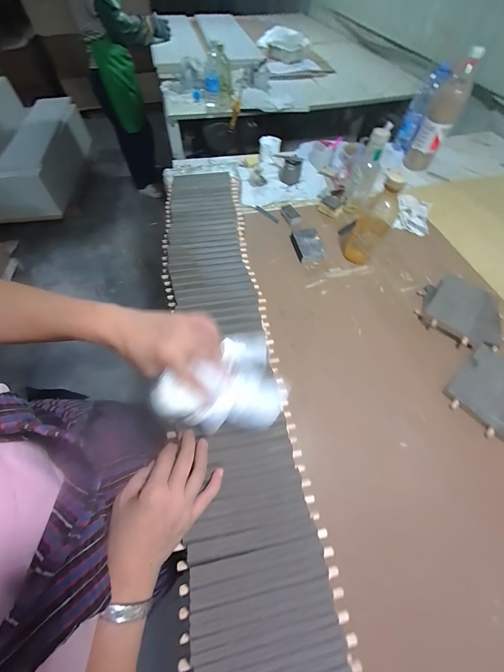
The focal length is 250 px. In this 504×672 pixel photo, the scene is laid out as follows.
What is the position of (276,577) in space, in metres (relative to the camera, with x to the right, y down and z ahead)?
(0.025, 0.266, 0.299)

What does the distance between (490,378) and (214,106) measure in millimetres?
1492

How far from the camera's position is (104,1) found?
1.131 m

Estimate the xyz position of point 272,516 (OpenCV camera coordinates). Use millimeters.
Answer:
(23, 218, 324)

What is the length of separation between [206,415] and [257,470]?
0.344ft

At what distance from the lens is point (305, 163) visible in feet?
2.780

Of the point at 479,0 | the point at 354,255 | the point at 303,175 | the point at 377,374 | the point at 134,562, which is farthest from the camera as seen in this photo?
the point at 479,0

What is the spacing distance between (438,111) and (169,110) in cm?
107.2

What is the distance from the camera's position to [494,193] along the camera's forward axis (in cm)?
82.1

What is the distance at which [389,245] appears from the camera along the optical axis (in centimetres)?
71.4

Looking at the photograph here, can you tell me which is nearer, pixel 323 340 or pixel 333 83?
pixel 323 340

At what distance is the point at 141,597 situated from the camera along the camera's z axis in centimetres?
26.0

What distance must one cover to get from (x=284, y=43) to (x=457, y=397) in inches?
90.10

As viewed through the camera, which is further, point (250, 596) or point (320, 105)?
point (320, 105)

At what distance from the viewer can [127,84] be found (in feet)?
5.835

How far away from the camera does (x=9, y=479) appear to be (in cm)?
18.8

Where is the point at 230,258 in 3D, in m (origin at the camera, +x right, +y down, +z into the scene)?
(-0.048, -0.168, 0.532)

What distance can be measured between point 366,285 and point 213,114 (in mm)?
1166

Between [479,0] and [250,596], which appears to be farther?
[479,0]

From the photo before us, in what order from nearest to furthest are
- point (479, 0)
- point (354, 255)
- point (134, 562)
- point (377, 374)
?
point (134, 562), point (377, 374), point (354, 255), point (479, 0)

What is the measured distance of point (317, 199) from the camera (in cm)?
81.3

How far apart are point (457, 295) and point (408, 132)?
0.787 m

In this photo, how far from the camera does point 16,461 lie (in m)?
0.198
